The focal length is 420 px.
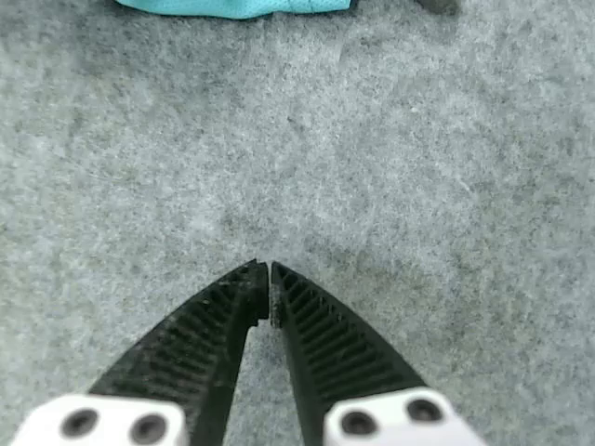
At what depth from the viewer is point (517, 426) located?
0.496 feet

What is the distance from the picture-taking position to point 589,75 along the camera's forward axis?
165 millimetres

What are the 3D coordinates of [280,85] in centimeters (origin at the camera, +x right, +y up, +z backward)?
(-0.5, 4.9, -15.8)

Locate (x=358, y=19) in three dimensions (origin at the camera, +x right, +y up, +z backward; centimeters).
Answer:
(2.5, 7.5, -16.2)

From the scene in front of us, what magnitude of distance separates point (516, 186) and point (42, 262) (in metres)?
0.173

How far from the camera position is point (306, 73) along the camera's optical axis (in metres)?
0.159

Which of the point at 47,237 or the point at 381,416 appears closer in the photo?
the point at 381,416

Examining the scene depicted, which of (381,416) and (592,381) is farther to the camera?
(592,381)

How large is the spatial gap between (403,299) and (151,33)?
13.4 centimetres

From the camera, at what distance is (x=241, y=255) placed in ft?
0.497

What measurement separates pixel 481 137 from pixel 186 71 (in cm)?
11.3

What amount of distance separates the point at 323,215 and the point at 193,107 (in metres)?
0.062

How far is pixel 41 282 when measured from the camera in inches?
5.77

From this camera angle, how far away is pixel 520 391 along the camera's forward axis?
15.2cm

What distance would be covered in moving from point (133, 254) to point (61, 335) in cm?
3.6

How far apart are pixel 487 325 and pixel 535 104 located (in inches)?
3.38

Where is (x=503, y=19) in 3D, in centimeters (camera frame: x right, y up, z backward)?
(8.2, 7.7, -16.5)

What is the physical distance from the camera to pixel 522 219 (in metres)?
0.158

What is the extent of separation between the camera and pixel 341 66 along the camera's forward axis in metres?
0.160

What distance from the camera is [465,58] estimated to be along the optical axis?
16.3cm
